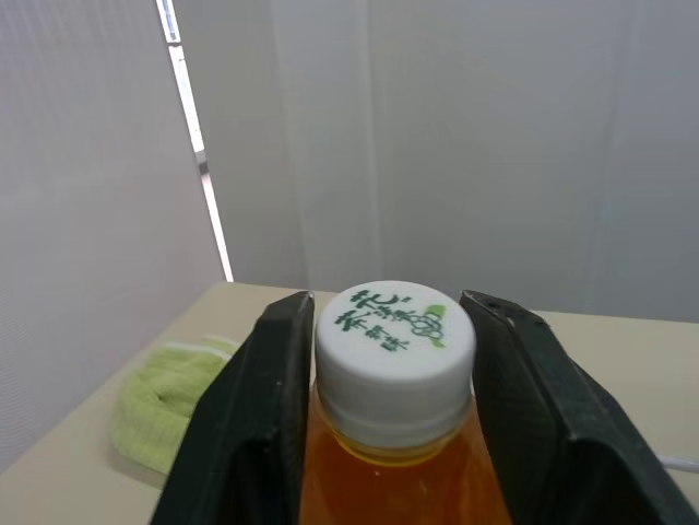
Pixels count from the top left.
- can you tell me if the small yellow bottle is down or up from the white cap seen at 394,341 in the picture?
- Down.
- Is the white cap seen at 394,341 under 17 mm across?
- No.
